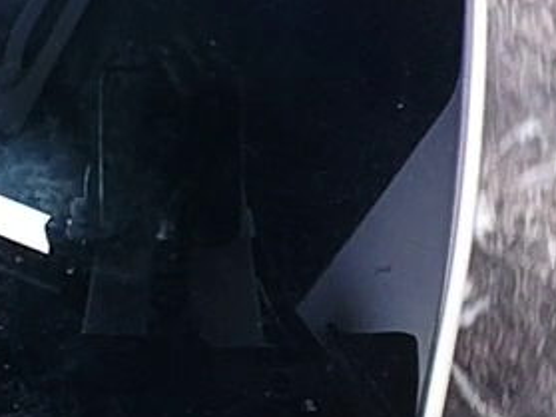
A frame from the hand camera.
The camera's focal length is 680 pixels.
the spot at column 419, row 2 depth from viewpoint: 8.3 cm
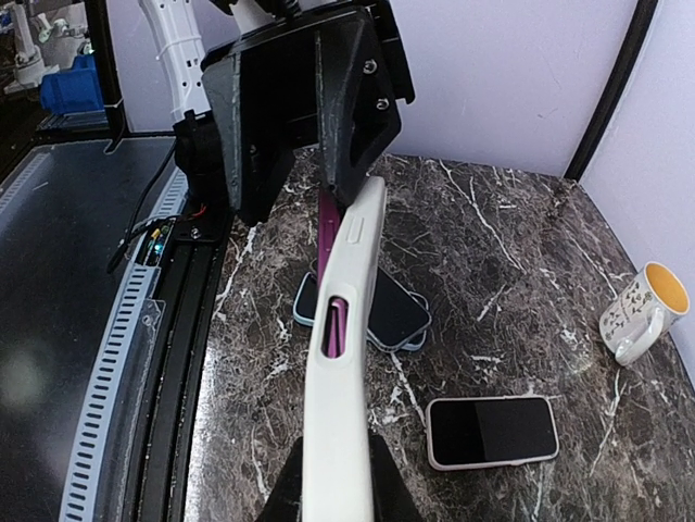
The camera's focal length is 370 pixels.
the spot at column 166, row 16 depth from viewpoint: 34.9 cm
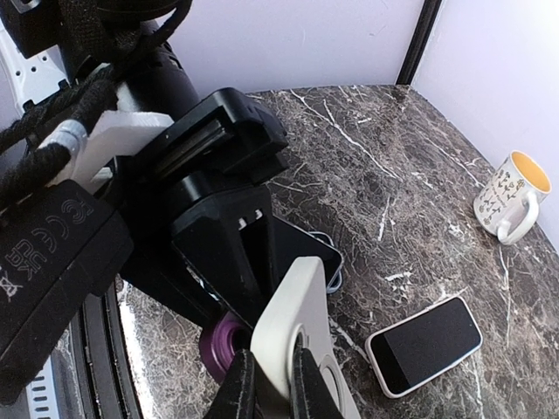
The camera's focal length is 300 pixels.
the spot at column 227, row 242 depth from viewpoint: 9.9 cm
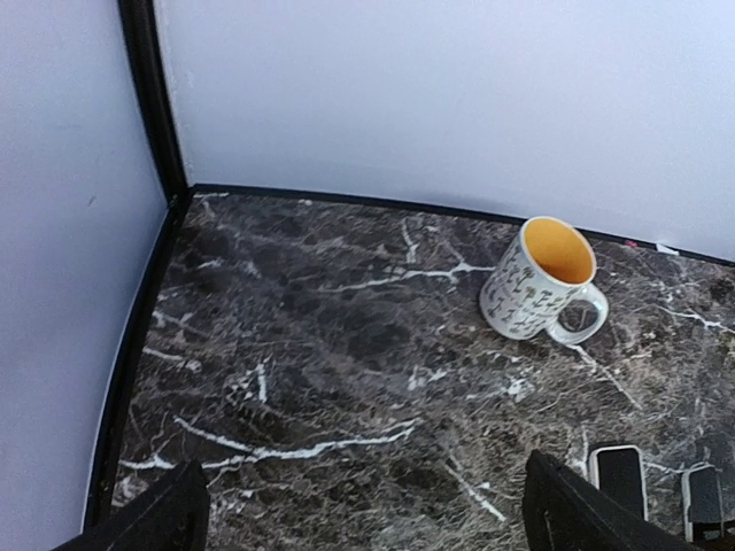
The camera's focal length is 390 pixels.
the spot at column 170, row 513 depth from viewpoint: 7.5 cm
